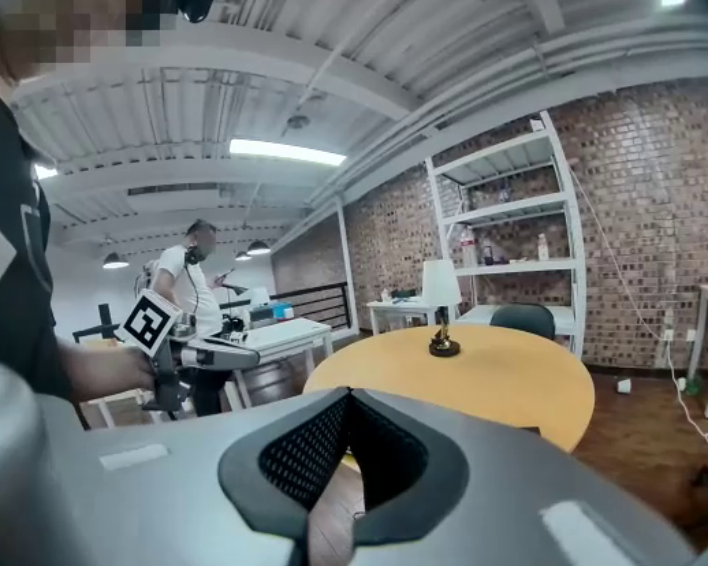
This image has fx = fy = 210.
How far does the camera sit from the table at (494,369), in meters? about 0.59 m
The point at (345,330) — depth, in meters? about 3.73 m
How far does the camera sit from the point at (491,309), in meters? about 1.73 m
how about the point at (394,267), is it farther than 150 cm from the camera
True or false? true
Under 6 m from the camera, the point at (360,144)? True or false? true
